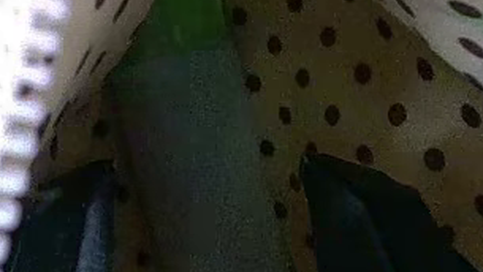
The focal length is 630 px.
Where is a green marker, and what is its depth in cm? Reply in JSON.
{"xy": [200, 207], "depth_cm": 10.5}
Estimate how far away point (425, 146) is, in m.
0.10
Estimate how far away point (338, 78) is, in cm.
10.5
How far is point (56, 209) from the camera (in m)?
0.08
